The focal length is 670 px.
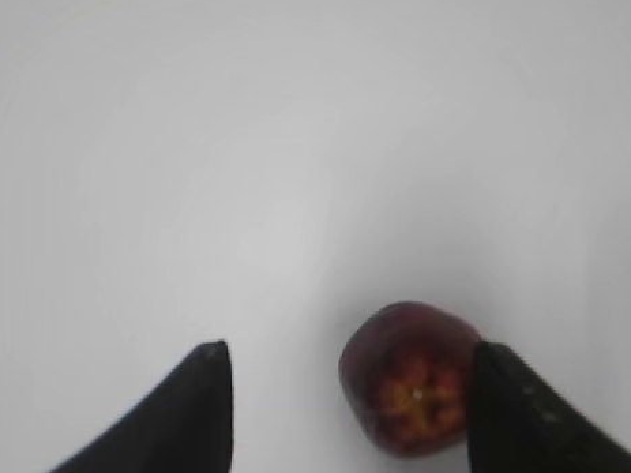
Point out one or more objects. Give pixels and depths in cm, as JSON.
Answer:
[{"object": "dark red fruit", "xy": [406, 376], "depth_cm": 28.3}]

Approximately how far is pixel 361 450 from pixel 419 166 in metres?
0.16

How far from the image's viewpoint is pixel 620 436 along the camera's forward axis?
348 mm

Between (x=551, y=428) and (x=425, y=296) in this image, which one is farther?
(x=425, y=296)

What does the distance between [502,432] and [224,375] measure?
4.4cm

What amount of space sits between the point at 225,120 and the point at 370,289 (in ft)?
0.41

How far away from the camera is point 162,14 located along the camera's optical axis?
0.38m

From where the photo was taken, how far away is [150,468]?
7.9cm

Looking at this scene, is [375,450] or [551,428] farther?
[375,450]

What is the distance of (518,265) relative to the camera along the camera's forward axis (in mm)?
358

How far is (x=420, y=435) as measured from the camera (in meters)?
0.28

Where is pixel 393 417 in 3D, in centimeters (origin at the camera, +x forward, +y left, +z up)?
(28.4, -3.3, -7.6)

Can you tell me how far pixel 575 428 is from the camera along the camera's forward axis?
0.09 metres

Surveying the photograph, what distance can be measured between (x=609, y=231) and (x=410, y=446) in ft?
0.54

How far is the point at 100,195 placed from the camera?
0.38 meters

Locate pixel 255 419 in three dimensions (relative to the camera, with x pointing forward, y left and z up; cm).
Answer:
(36.2, 3.2, -9.7)

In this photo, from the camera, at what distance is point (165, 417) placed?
0.298ft
